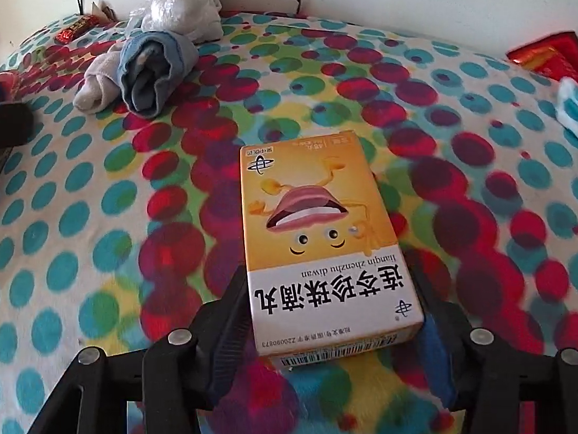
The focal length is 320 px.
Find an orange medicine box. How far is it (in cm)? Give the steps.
Pixel: (315, 235)
Edge pixels: (247, 261), (394, 231)
Span in the image = √((394 - 247)² + (261 - 231)²) = 150 px
True span ≈ 5.0 cm
Distance = focal length × true span / span in the image = 320 × 5.0 / 150 = 10.7 cm
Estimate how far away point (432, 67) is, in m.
0.223
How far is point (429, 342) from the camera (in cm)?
8.4
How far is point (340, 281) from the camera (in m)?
0.096
